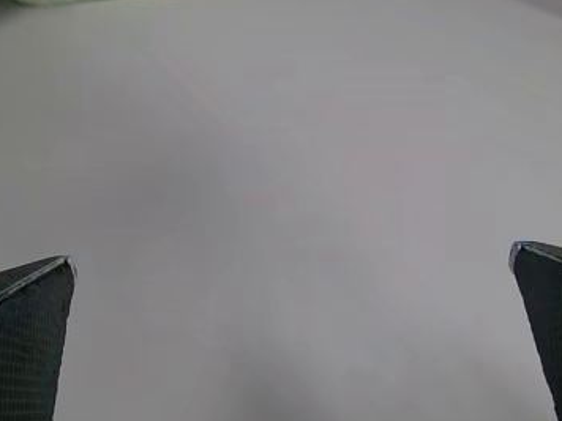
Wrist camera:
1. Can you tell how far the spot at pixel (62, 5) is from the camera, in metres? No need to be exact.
Maybe 0.46 metres.
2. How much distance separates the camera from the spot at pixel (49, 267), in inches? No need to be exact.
Approximately 3 inches.
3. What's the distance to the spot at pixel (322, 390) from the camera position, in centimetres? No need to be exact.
About 20 centimetres.
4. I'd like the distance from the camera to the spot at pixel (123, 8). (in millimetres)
I'd estimate 462 millimetres.
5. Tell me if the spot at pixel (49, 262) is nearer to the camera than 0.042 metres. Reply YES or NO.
NO
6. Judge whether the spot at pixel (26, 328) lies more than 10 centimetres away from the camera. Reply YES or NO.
NO
